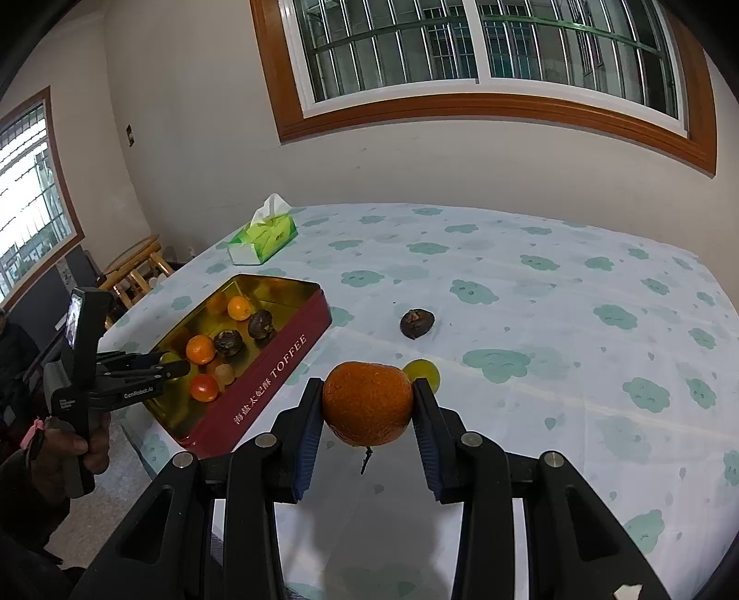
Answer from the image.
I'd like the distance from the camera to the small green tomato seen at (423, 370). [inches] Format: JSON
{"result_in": 9.2}

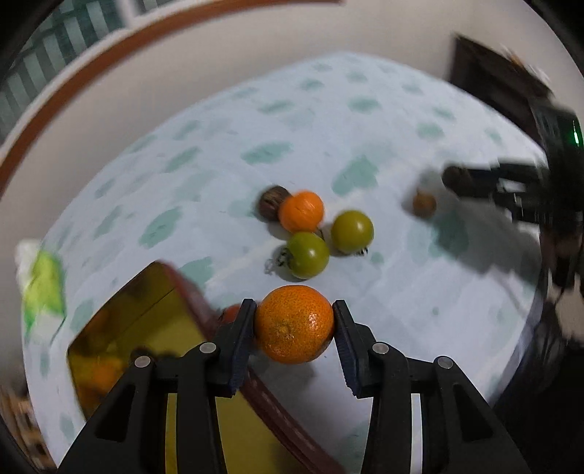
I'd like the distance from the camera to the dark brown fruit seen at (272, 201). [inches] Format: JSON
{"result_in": 8.2}

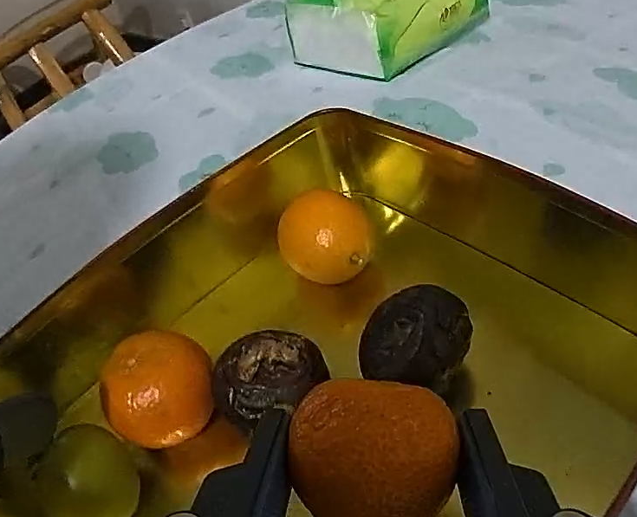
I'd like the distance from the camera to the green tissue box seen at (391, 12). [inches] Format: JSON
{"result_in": 12.5}

